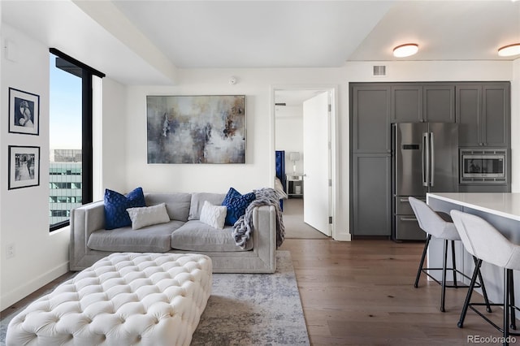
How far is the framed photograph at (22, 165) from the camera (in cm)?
250.6
